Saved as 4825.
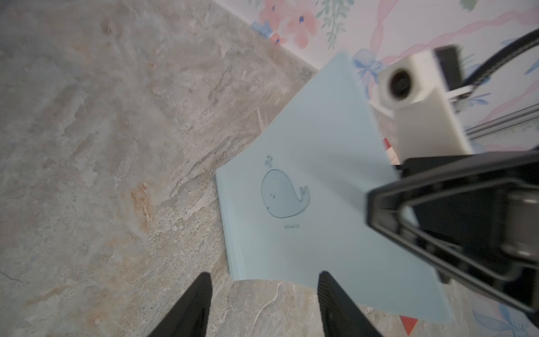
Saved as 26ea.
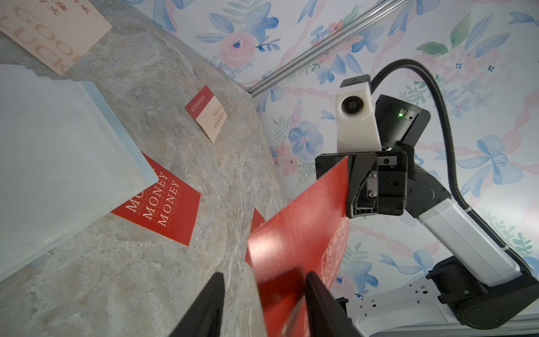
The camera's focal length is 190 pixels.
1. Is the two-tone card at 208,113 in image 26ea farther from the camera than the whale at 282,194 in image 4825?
yes
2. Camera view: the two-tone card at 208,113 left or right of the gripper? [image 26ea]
left
